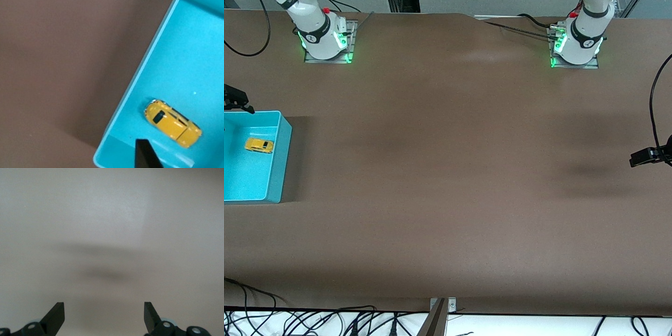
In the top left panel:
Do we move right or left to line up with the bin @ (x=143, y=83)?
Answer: right
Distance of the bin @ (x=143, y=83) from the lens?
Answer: ~488 millimetres
